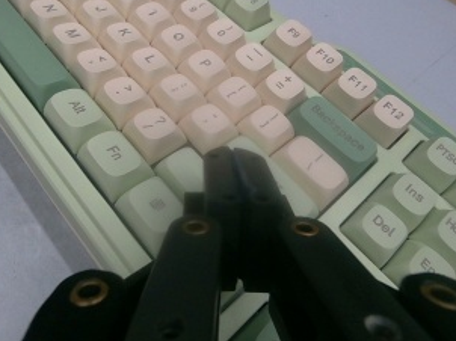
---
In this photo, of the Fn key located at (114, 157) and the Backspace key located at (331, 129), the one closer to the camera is the Fn key.
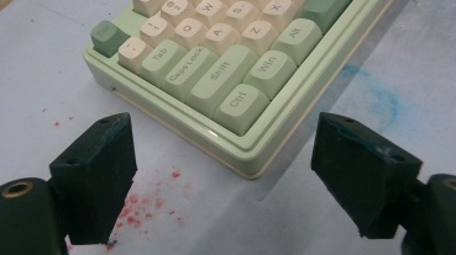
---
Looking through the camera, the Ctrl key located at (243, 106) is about 12.1 cm away.
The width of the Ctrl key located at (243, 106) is 2.2 cm.
